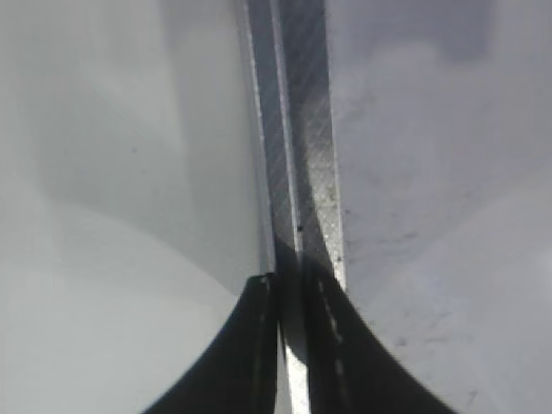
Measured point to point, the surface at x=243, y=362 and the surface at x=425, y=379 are 0.070 metres apart.
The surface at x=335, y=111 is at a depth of 0.103 metres.
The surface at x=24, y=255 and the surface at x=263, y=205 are 0.051 metres apart.
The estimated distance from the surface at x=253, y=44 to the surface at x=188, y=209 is 0.037 metres.
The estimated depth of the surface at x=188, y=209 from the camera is 0.111 metres.
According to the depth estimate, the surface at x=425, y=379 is 0.134 metres from the camera.
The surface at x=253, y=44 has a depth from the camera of 0.097 metres.
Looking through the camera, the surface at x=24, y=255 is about 0.111 metres away.
